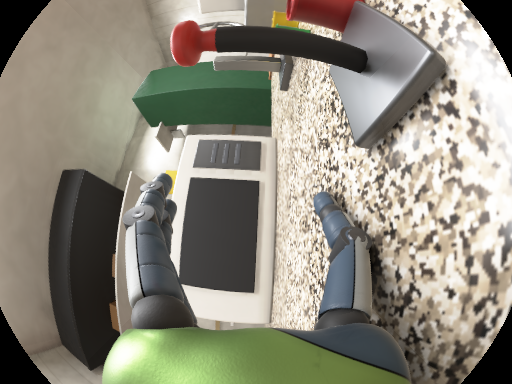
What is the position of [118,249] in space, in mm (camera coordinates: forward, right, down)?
(1188, -1329, 556)

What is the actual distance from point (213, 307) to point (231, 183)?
1.113 feet

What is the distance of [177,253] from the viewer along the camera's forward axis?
39.6cm

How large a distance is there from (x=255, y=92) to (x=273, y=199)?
131.7 cm

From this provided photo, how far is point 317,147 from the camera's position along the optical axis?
0.565 ft

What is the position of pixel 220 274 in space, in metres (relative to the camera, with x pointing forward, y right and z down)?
(0.382, -0.089, 0.206)

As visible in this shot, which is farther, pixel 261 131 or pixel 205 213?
pixel 261 131

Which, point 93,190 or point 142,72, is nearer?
point 93,190

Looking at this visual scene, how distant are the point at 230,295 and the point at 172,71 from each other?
215.1cm

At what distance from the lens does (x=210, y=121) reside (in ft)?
5.864

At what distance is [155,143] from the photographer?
2223mm

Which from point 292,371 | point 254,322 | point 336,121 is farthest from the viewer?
point 254,322

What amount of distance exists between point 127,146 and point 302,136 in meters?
3.037

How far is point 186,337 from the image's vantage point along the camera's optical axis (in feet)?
0.083

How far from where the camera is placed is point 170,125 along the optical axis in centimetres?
181.8

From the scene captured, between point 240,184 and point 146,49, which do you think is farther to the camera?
point 146,49

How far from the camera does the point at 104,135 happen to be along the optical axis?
5.285 ft

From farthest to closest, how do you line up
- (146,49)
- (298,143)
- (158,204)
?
(146,49), (298,143), (158,204)

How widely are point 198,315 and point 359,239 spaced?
456 millimetres

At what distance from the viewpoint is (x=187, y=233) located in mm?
410

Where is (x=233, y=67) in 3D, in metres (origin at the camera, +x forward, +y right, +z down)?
(0.323, -0.053, -0.295)

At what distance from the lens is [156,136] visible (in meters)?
1.677

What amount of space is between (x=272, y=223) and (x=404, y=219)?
1.263ft
